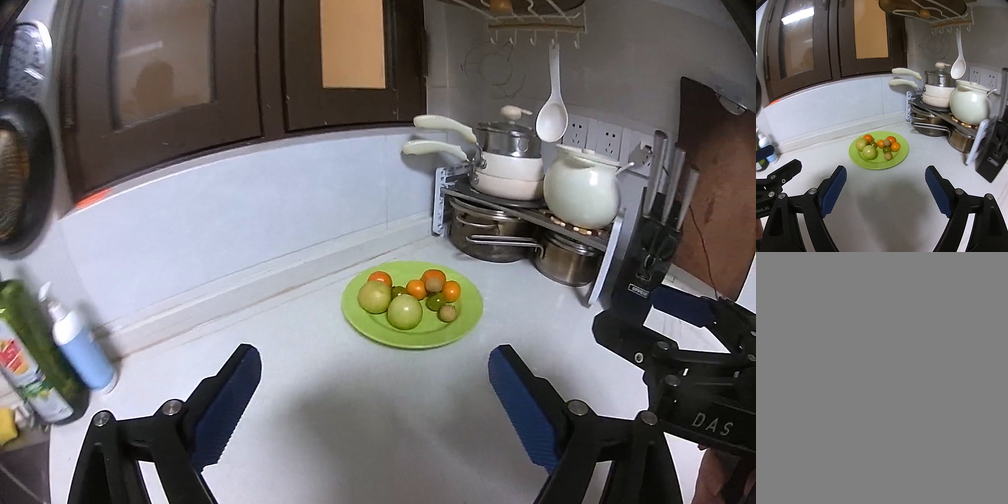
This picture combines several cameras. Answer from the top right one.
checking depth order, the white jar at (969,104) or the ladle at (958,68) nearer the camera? The white jar is closest.
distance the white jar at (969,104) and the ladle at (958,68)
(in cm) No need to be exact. That's roughly 19 cm.
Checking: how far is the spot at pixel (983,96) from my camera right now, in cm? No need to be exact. I'd say 25 cm.
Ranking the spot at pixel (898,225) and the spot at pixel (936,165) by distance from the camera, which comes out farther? The spot at pixel (936,165) is deeper.
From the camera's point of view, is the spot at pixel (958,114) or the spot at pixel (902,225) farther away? The spot at pixel (958,114) is more distant.
